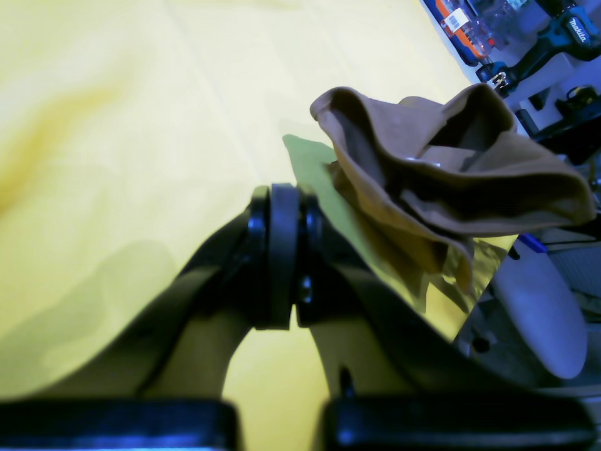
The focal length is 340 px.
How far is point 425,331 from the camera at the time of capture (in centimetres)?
6.6

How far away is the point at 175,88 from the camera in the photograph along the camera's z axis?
23.4cm

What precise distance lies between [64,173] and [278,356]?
0.504 feet

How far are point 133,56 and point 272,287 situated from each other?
211 mm

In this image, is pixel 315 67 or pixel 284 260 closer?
pixel 284 260

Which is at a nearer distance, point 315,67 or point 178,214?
point 178,214

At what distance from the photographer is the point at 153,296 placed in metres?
0.171

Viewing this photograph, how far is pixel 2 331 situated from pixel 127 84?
0.514 feet

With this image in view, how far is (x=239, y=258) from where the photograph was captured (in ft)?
0.289

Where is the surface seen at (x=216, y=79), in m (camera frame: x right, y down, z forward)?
(-0.065, -0.113, 0.262)

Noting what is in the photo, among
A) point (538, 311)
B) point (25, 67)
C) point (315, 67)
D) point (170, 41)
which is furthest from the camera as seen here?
point (538, 311)

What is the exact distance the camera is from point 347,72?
0.399m

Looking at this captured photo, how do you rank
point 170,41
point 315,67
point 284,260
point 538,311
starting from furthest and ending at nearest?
point 538,311 > point 315,67 > point 170,41 > point 284,260

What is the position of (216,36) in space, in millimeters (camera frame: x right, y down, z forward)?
(-71, -159, 284)

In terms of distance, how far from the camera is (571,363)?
1224 mm

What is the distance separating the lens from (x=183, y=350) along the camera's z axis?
0.203 feet

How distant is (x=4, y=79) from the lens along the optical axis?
0.170 m

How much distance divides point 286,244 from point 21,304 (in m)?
0.129

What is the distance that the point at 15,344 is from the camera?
133 millimetres

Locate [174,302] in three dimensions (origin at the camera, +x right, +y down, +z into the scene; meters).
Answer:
(-0.026, 0.016, 0.069)

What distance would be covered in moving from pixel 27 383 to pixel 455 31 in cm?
87.1

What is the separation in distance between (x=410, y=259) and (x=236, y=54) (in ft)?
0.769

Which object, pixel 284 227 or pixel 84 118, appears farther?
pixel 84 118
